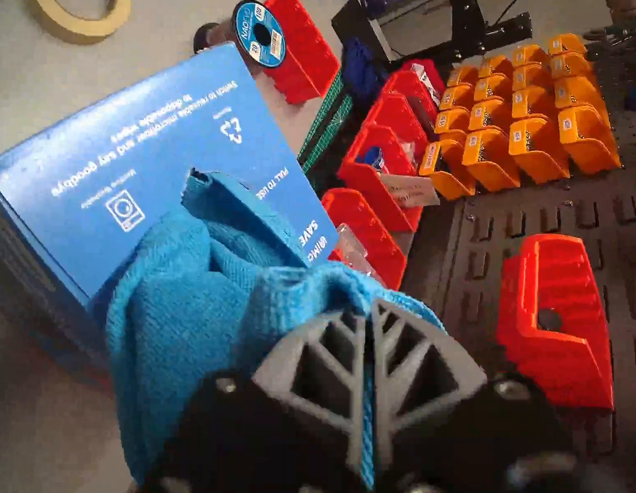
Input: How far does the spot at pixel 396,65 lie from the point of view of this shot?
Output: 905 mm.
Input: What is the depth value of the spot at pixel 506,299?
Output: 335 mm.
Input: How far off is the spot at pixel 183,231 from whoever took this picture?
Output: 215 mm.
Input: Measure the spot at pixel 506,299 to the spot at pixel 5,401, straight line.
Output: 451 mm.
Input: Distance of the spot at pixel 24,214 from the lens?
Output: 171 mm.
